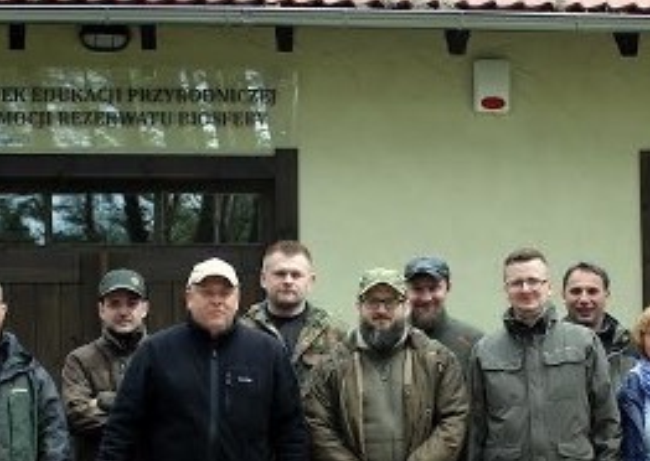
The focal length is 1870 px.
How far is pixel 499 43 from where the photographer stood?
974 centimetres

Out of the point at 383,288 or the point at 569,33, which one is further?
the point at 569,33

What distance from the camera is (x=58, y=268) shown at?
31.5 ft

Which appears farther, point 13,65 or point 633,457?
point 13,65

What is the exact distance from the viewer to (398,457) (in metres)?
6.56

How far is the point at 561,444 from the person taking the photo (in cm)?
647

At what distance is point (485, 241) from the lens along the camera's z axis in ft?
31.7

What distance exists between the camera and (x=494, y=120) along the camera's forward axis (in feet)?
31.9

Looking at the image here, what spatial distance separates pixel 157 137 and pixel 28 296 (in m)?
1.03

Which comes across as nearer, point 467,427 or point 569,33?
point 467,427

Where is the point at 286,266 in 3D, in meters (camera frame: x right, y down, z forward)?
(-0.14, 0.14, 7.05)

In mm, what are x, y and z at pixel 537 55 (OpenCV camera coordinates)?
(1106, -914, 9749)

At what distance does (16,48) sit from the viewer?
31.4 ft

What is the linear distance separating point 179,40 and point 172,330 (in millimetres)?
3207

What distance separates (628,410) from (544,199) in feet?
10.3

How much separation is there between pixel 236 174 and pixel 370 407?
317 cm

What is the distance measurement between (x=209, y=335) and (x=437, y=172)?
10.7 feet

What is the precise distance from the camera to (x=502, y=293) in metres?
9.64

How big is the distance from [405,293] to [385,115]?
314cm

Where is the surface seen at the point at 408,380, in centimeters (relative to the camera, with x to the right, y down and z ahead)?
(29, 53, 661)

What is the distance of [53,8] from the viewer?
29.6 ft
